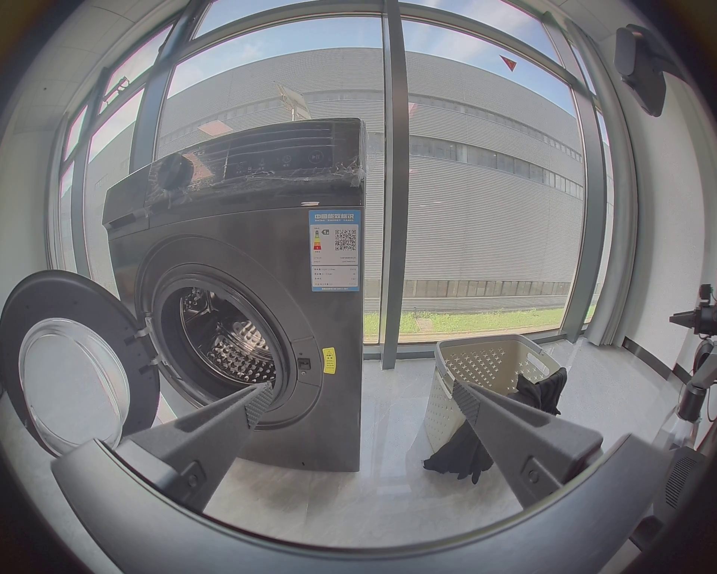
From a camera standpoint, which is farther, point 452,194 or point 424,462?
point 452,194

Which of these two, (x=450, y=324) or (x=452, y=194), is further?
(x=450, y=324)

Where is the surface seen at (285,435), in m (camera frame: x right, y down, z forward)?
(-0.175, 0.366, 0.389)

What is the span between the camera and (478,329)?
108.3cm

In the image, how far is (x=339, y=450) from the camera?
41.0cm

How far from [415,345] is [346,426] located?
801 mm

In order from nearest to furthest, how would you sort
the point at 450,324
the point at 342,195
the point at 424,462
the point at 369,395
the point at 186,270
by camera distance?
the point at 342,195
the point at 186,270
the point at 424,462
the point at 369,395
the point at 450,324

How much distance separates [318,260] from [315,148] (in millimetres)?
148

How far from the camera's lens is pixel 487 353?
610 millimetres

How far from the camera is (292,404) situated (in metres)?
0.359

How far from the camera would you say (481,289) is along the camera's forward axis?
3.298 feet

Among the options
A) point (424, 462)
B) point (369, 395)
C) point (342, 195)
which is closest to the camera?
point (342, 195)

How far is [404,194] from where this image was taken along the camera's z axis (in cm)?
71.2

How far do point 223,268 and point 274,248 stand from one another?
101mm

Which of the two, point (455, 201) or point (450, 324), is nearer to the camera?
point (455, 201)

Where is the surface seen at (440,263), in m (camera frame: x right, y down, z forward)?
(0.431, -0.121, 0.958)

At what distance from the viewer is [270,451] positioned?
422mm

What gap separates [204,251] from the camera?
26.0cm

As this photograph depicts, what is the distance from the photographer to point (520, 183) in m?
0.812

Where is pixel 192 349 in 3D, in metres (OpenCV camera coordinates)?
(-0.435, 0.167, 0.403)

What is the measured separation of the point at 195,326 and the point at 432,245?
3.394ft

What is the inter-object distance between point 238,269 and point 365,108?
3.107 ft

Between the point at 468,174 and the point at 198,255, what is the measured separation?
110.9cm
